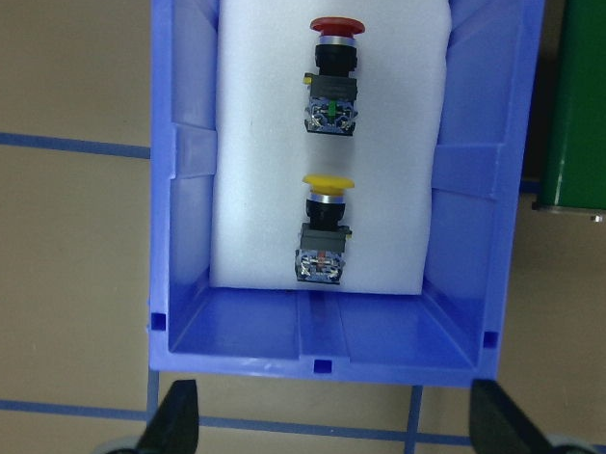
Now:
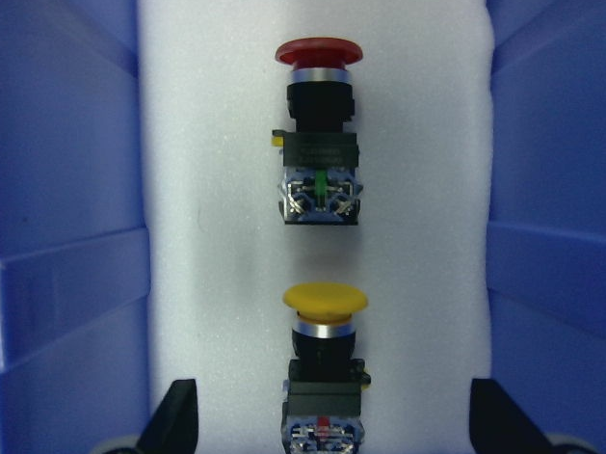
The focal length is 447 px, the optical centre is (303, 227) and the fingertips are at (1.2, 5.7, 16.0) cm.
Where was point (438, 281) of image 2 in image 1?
[401, 181]
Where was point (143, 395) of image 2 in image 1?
[207, 238]
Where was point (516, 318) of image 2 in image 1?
[445, 203]
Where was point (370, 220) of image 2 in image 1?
[361, 138]
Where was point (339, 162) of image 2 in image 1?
[344, 96]
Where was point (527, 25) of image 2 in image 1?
[471, 16]
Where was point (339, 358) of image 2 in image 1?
[334, 218]
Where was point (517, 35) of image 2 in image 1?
[465, 22]
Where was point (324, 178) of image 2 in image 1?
[334, 105]
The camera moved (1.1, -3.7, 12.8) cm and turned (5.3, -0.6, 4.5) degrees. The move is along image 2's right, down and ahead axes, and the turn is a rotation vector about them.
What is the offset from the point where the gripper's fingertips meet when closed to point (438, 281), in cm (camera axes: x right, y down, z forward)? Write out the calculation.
Match in image 1: (401, 181)
Lens distortion: small
With the camera's turn undone = (401, 181) rotated by (-5.3, 0.6, -4.5) degrees = (403, 215)
Disparity in y = 215 − 281 = -66 px
Pixels from centre = 215 − 227 = -12 px
Depth = (focal length × move down − pixels from centre × move ahead) ÷ disparity = (447 × (-3.7) − (-12) × 12.8) ÷ (-66) = (-1653.9 − (-153.6)) ÷ (-66) = -1500.3 ÷ (-66) = 22.7 cm
Right of the camera = (x − centre x) × depth ÷ focal length = (438 − 303) × 22.7 ÷ 447 = 6.9 cm
Down from the camera = (y − centre y) × depth ÷ focal length = (281 − 227) × 22.7 ÷ 447 = 2.7 cm
Offset = (right, down, depth) − fingertips = (6.9, 2.7, 22.7) − (1.2, 5.7, 16.0) = (5.7, -3.0, 6.7) cm
If I closed now, would that point be between the fingertips? no
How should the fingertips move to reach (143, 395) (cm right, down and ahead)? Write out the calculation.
Match in image 1: (207, 238)
Lens distortion: small
With the camera's turn undone = (207, 238) rotated by (-5.3, 0.6, -4.5) degrees = (214, 287)
Disparity in y = 287 − 395 = -108 px
Pixels from centre = 287 − 227 = 60 px
Depth = (focal length × move down − pixels from centre × move ahead) ÷ disparity = (447 × (-3.7) − 60 × 12.8) ÷ (-108) = (-1653.9 − 768) ÷ (-108) = -2421.9 ÷ (-108) = 22.4 cm
Right of the camera = (x − centre x) × depth ÷ focal length = (143 − 303) × 22.4 ÷ 447 = -8.0 cm
Down from the camera = (y − centre y) × depth ÷ focal length = (395 − 227) × 22.4 ÷ 447 = 8.4 cm
Offset = (right, down, depth) − fingertips = (-8.0, 8.4, 22.4) − (1.2, 5.7, 16.0) = (-9.2, 2.7, 6.4) cm
If I closed now, would that point be between the fingertips? no
